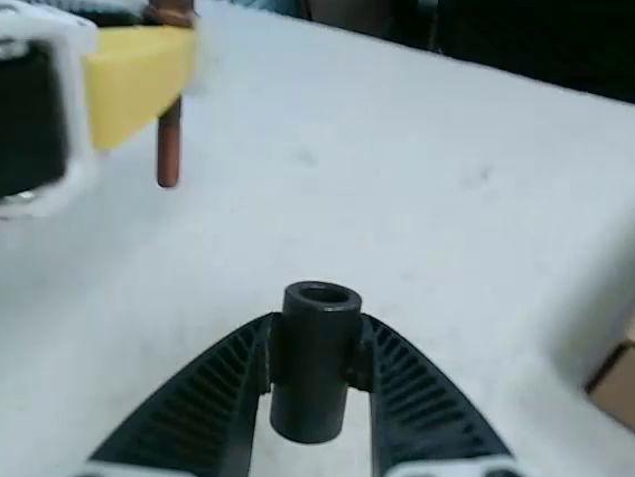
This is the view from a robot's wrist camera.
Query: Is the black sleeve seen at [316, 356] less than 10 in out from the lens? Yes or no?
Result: yes
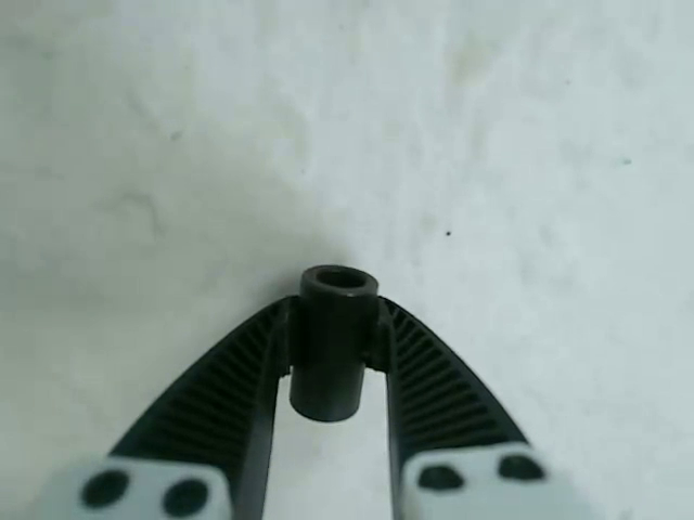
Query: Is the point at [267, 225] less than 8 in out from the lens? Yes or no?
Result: yes
